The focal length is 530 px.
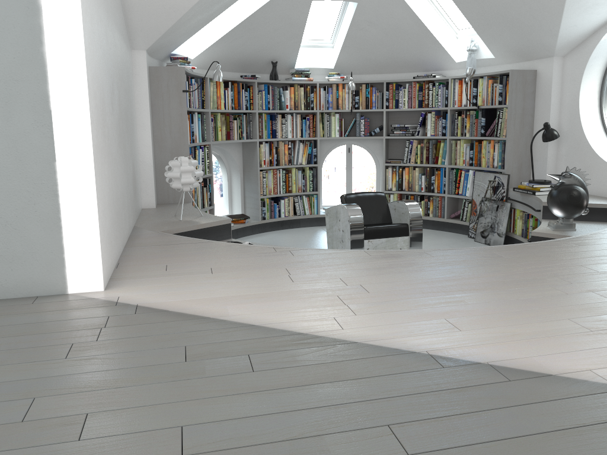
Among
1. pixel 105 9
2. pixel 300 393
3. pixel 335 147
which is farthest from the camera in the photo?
pixel 335 147

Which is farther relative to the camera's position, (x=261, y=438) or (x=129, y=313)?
(x=129, y=313)

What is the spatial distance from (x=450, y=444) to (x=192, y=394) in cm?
74

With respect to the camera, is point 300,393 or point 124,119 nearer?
point 300,393

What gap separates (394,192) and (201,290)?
528cm

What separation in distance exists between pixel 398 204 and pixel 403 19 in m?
2.49

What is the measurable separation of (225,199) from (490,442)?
16906 mm

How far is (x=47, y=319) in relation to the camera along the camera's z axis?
7.17 ft

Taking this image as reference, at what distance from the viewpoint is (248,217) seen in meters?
7.04

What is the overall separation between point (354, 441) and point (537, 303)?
1.34 meters

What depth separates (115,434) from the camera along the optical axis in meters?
1.37

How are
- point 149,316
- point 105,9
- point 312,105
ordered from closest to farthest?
1. point 149,316
2. point 105,9
3. point 312,105

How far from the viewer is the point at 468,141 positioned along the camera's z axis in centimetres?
693

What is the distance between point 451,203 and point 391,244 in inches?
84.5

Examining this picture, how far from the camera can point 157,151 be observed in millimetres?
5280

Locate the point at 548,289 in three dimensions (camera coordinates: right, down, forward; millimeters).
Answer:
(1154, 367, 2480)

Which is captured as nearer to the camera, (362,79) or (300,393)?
(300,393)

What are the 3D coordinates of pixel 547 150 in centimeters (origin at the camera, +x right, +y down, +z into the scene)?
(278, -70, 599)

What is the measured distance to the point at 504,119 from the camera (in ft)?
20.3

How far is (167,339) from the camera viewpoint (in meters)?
1.96

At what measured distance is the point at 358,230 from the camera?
5.23 m

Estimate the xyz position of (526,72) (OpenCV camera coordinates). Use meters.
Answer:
(2.57, -1.60, 6.06)

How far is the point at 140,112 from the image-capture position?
4.92 metres
